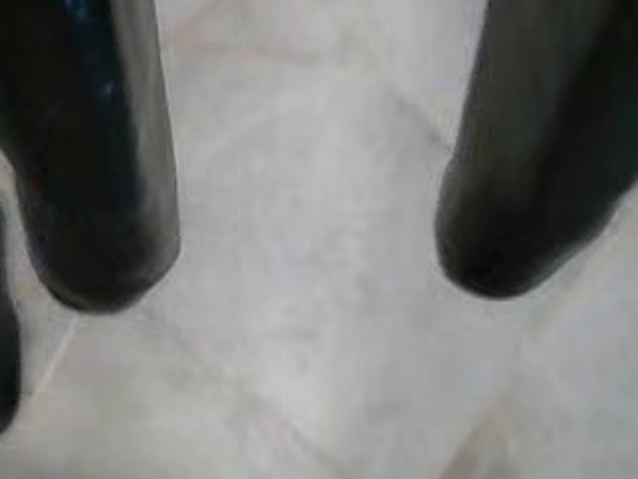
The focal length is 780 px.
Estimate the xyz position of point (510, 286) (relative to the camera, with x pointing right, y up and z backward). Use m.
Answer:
(0.024, -0.006, -0.101)

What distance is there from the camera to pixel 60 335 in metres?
0.57

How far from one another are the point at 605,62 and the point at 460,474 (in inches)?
24.51

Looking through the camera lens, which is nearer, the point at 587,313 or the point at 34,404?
the point at 34,404

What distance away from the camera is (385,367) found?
2.088 ft

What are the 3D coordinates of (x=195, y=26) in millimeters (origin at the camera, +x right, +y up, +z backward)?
(-99, 169, -621)

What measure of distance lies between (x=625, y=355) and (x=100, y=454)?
0.45m

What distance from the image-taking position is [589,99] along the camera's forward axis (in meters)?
0.07

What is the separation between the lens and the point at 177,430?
590 mm

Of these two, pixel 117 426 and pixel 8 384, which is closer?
pixel 8 384

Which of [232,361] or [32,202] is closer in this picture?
[32,202]

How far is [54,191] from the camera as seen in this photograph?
0.07m

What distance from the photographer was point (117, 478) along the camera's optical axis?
575 millimetres

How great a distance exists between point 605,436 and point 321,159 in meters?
0.34

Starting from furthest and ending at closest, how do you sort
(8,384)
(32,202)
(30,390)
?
(30,390), (8,384), (32,202)

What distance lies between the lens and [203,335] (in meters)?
0.60

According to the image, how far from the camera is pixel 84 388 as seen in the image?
57.6 cm

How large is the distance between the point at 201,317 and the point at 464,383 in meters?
0.22

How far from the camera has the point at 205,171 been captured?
24.17 inches

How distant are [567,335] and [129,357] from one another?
36.8cm

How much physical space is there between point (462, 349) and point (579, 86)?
1.980 ft

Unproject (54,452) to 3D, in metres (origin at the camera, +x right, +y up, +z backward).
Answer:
(-0.199, -0.161, -0.566)

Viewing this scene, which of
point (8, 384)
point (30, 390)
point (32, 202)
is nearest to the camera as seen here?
point (32, 202)
